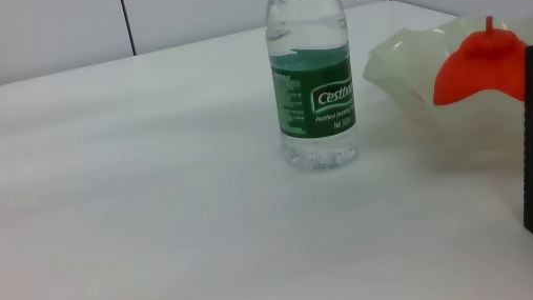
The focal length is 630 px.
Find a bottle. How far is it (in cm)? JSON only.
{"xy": [306, 23], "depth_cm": 44.2}
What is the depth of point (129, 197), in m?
0.482
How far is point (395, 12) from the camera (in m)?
0.907
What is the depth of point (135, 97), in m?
0.705
